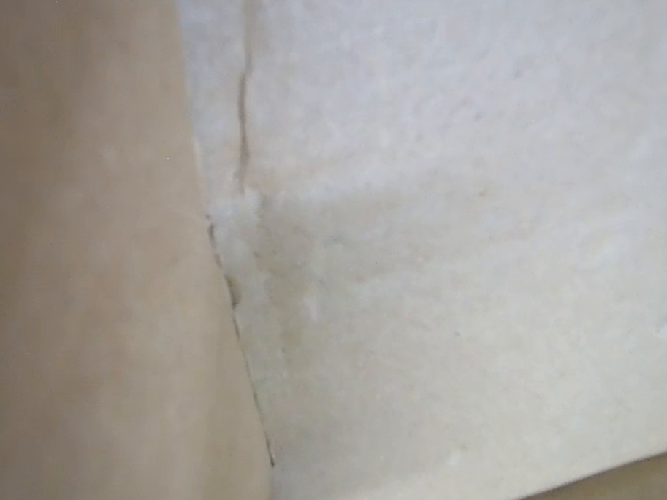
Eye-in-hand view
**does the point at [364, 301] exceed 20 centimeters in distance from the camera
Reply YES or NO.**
NO

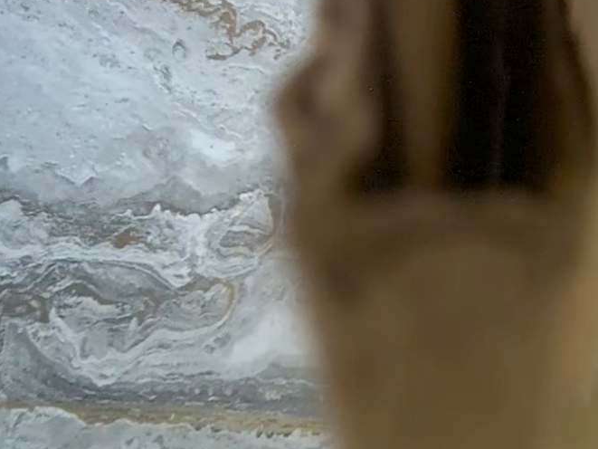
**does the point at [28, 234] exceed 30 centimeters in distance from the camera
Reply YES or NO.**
NO

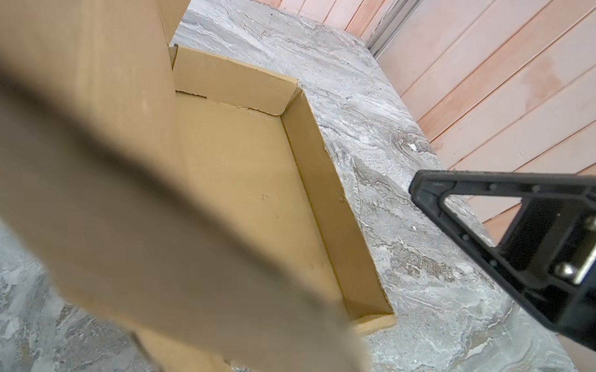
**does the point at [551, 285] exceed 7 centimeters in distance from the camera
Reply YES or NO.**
YES

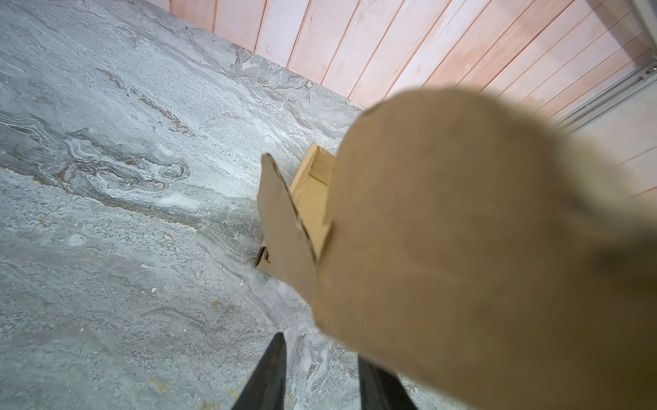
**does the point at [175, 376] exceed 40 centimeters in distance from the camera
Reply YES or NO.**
NO

